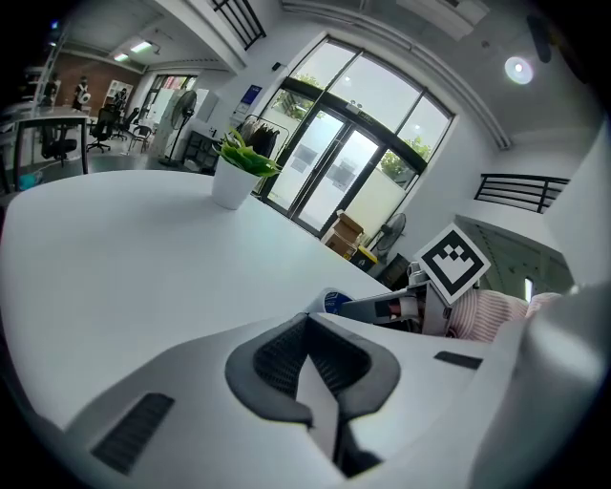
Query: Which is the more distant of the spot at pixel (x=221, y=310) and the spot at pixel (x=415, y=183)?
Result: The spot at pixel (x=415, y=183) sits farther back.
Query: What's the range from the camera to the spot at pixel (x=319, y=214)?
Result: Maybe 9.9 feet.
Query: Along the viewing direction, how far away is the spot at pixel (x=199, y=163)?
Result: That's 7.8 feet.
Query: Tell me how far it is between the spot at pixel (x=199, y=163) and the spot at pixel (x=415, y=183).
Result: The distance is about 14.7 feet.
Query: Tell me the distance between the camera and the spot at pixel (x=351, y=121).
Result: 7.4 feet or so.
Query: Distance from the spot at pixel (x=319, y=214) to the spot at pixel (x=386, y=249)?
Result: Estimated: 5.2 feet.
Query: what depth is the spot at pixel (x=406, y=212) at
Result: Roughly 8.1 feet.
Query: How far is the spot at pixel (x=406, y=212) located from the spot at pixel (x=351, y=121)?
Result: Around 6.8 feet.
